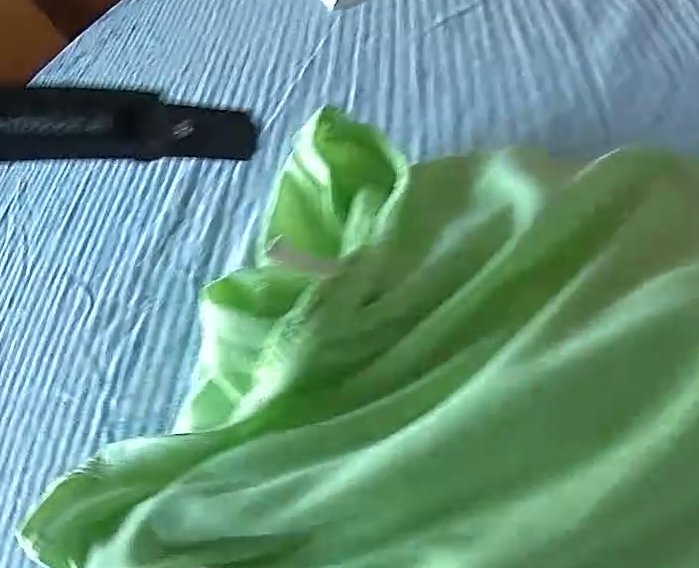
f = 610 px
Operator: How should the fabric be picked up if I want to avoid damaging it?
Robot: Pinch a raised fold and lift gently.
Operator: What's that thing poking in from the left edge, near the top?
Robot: It's a black, bar-shaped object with faint lettering on it, possibly part of a gripper.
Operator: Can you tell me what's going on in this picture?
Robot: A crumpled light green piece of clothing or cloth lies on a ribbed, bluish-grey surface, with a black bar-shaped object reaching in from the left.
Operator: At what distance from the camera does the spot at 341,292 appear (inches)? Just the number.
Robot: 7.8
